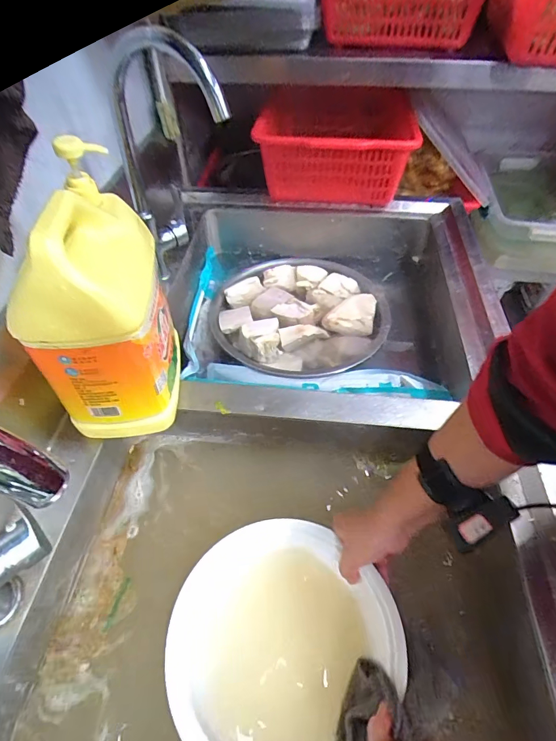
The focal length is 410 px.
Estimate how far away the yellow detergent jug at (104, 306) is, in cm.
48.4
